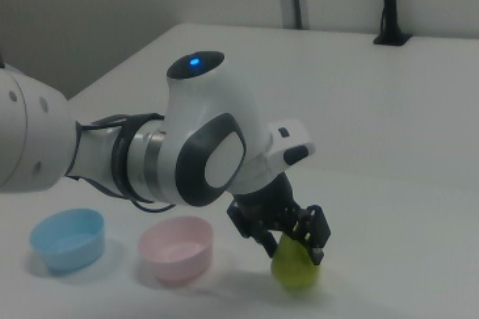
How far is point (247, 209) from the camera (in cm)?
102.4
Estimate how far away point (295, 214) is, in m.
1.046
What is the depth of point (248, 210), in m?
1.025
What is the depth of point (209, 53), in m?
0.911
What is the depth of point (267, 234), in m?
1.134
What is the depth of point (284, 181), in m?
1.024
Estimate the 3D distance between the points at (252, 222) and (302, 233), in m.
0.095
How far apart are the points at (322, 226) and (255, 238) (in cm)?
11.6
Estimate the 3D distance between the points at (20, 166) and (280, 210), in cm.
42.1
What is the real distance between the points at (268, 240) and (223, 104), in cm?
29.3
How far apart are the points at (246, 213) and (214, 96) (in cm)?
19.9
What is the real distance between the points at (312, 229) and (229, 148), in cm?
20.4
